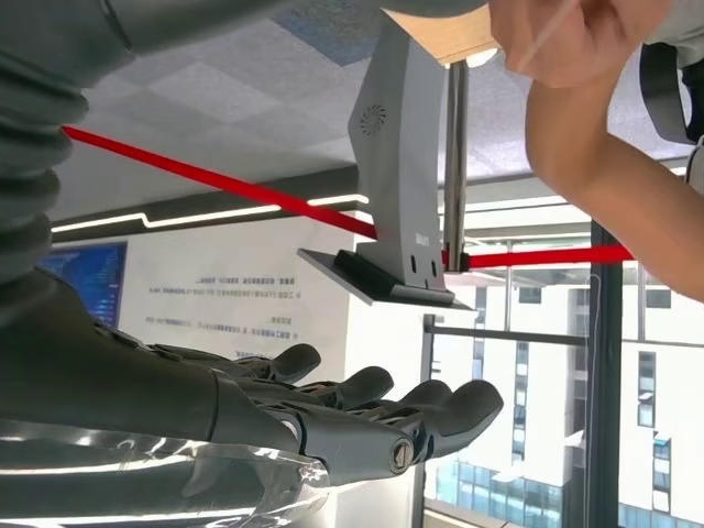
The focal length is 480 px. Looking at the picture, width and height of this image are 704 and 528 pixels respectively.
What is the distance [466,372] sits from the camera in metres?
4.00

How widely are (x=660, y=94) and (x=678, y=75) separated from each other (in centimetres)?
3.8

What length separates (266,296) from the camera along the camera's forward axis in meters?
3.77

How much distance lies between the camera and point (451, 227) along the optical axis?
1.64 meters

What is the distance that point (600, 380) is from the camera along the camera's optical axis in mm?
3176

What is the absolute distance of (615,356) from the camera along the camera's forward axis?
10.438ft

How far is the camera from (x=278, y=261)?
3.77 m

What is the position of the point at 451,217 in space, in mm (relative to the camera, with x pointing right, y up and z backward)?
(350, 163, -1650)

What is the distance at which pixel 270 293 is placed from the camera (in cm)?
375.3

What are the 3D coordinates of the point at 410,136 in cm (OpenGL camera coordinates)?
(17.1, 36.6, -136.2)

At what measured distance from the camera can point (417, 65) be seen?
137.4cm

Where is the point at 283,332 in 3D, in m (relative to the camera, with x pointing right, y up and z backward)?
(-0.516, -0.521, -3.603)

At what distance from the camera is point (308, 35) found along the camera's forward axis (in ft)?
6.28
